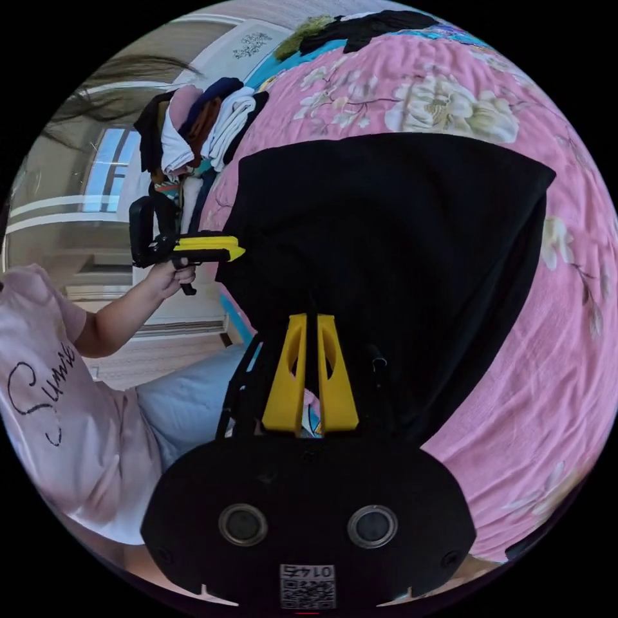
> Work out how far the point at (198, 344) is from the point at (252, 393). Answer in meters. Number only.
1.89
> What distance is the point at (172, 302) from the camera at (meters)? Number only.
1.38
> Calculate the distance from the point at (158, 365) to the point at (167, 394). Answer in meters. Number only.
1.37
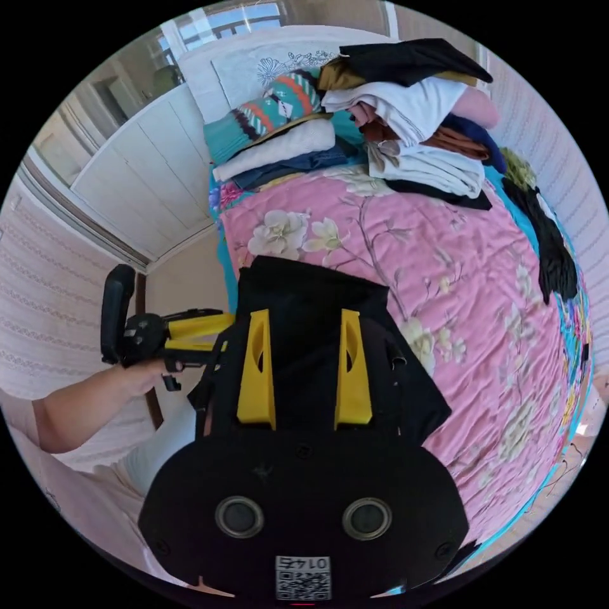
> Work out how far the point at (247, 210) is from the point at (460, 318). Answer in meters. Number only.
0.50
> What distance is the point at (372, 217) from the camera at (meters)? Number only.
0.33
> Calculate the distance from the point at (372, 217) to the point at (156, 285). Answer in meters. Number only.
1.51
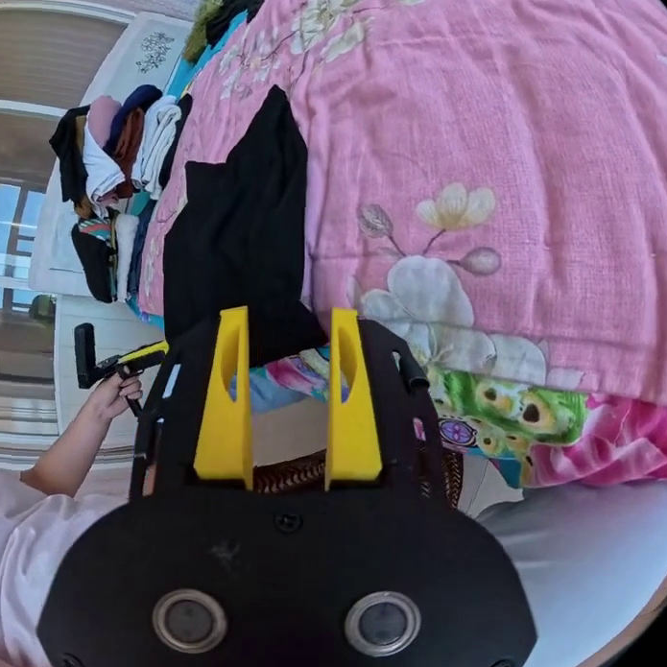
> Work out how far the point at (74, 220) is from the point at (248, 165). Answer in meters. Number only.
1.33
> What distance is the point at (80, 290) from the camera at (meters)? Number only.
0.92
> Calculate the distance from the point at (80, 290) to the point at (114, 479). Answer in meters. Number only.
1.12
